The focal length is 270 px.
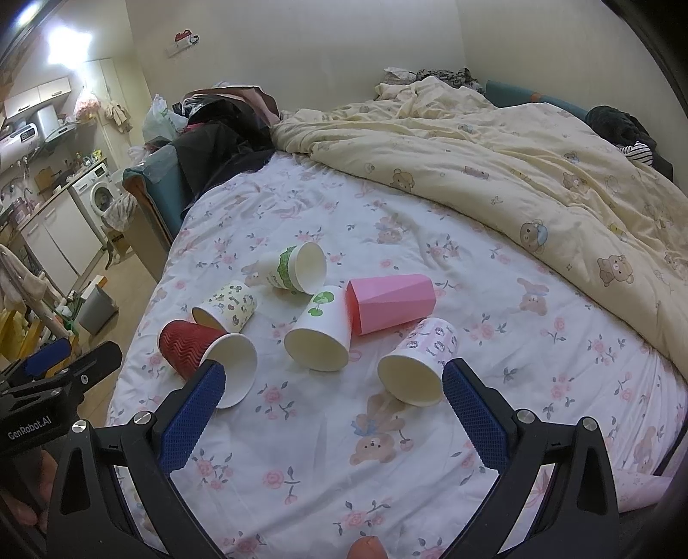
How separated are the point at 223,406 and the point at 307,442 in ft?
0.331

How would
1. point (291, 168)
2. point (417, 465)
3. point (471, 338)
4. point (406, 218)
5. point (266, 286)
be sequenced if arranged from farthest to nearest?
point (291, 168) → point (406, 218) → point (266, 286) → point (471, 338) → point (417, 465)

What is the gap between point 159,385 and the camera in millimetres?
290

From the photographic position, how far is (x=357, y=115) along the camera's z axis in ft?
3.177

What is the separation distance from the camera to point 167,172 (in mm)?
545

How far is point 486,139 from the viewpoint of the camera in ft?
1.920

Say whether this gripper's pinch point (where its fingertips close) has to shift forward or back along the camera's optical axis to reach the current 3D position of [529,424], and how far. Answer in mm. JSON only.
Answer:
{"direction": "back", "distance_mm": 72}

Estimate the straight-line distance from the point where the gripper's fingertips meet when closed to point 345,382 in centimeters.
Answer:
16.5

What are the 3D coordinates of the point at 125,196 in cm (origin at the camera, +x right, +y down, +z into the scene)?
(-75.0, -32.5, 70.0)

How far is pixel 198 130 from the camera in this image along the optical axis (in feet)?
2.381

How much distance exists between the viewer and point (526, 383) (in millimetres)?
218

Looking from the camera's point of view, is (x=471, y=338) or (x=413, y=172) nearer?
(x=471, y=338)

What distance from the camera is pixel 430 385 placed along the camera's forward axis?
22.2 centimetres

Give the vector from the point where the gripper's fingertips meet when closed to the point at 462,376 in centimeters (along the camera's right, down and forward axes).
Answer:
(5.2, 0.0, -3.5)

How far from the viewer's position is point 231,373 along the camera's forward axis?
0.945 ft

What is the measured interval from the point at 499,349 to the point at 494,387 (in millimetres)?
50

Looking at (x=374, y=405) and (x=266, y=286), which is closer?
(x=374, y=405)

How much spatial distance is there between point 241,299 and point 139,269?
5.482 ft

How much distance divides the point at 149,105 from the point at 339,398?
12.026 feet

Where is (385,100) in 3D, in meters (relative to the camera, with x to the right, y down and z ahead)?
(0.260, -0.914, 1.056)

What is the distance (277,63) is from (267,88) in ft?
0.582

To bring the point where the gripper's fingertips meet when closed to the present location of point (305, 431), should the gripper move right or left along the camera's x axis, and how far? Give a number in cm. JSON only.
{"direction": "left", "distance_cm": 2.9}

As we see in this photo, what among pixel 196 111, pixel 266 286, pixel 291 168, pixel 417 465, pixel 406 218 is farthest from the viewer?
pixel 196 111

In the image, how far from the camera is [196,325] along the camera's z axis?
0.287 metres

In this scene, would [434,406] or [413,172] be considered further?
[413,172]

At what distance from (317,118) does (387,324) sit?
3.546ft

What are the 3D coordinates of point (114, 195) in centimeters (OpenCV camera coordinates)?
(-238.1, -98.9, 202.6)
